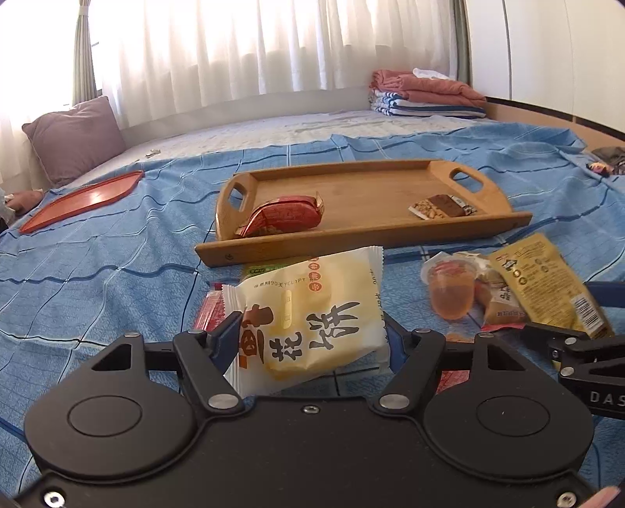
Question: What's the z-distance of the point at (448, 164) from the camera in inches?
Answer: About 17.1in.

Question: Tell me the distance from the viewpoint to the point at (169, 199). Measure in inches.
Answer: About 17.7in.

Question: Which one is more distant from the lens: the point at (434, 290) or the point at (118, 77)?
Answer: The point at (118, 77).

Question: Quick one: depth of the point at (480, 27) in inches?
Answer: About 41.2in.

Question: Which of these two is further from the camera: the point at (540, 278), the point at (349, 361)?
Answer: The point at (540, 278).

